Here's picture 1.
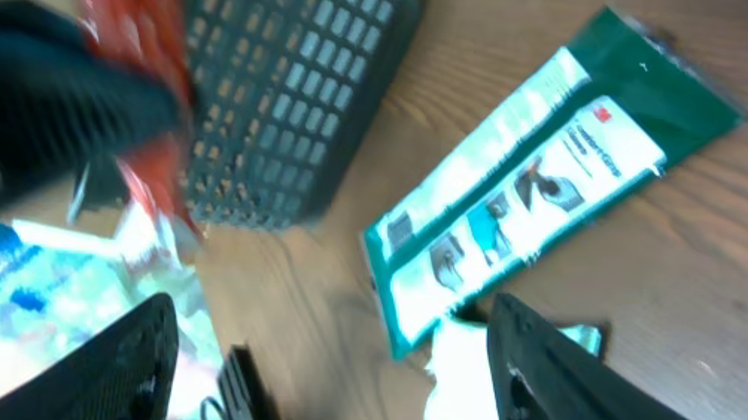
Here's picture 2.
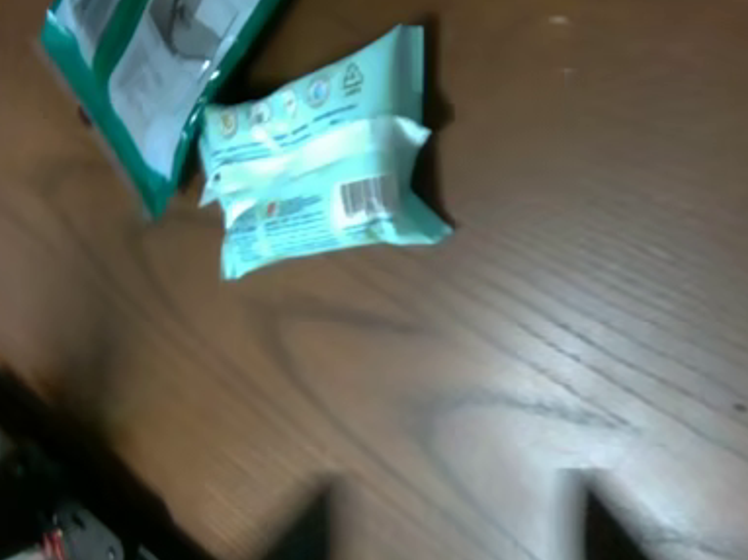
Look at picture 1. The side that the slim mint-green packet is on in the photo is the right.
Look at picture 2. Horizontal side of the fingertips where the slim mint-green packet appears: left
